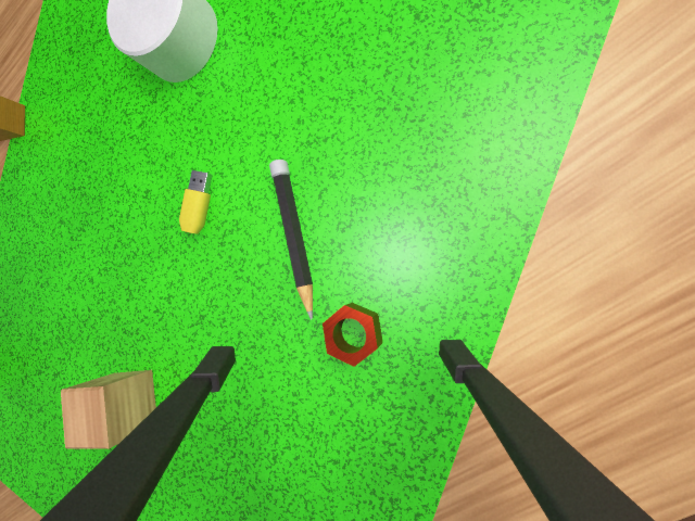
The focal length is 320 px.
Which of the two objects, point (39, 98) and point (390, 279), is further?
point (39, 98)

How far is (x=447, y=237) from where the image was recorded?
0.504 feet

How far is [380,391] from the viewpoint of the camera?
6.35 inches

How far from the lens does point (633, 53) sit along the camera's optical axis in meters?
0.13

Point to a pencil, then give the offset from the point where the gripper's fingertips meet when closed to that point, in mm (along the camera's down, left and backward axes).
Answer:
(292, 232), offset (-51, 25, -38)

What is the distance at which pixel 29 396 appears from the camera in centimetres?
24.1

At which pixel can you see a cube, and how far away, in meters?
(106, 408), 0.175 meters

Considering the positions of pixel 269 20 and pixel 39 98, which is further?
pixel 39 98

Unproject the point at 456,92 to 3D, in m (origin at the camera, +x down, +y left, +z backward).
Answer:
(-0.081, -0.053, -0.154)

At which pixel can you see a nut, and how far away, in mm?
(338, 340), 160 mm

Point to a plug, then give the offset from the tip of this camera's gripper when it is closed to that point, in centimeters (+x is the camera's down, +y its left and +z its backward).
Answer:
(196,202), offset (-7.1, 8.5, -5.7)

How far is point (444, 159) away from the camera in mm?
155

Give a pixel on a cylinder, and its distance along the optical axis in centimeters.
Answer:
(164,35), 17.2 centimeters

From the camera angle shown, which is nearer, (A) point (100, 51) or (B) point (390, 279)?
(B) point (390, 279)

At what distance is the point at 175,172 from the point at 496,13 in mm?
198

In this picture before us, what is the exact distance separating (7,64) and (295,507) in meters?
0.40

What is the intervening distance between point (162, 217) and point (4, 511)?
0.27 metres

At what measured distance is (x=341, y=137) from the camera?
17.1 cm

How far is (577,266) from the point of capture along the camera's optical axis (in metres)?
0.14

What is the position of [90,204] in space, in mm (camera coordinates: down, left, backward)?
(-40, 183, -227)

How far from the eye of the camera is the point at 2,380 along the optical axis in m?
0.25

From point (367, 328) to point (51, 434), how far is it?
0.26 meters
